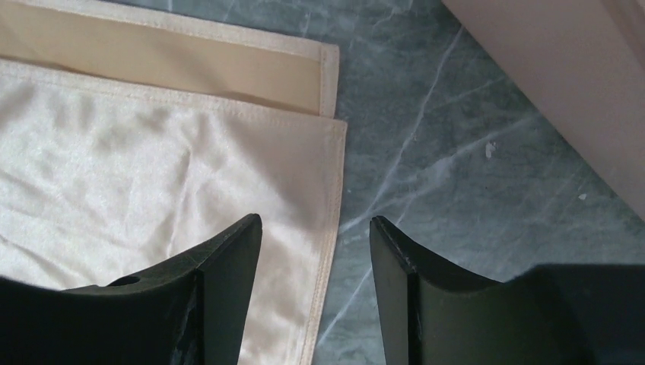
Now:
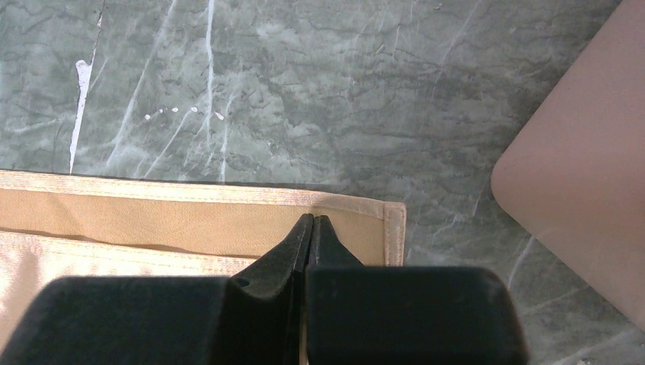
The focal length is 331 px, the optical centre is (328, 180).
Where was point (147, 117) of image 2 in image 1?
out of view
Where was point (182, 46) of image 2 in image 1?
out of view
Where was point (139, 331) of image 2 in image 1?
on the gripper
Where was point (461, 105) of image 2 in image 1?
out of view
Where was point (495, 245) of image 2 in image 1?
[427, 39]
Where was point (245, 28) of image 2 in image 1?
out of view
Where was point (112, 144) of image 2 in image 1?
out of view
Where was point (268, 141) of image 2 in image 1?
out of view
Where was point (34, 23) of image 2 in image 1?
out of view
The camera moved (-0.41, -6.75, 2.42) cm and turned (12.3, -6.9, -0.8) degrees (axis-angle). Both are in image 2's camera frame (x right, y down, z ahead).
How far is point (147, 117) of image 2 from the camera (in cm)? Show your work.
Match in image 1: out of view, so can't triangulate
Depth ≈ 15.2 cm
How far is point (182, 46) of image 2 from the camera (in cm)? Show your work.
Match in image 1: out of view, so can't triangulate
Depth ≈ 15.2 cm
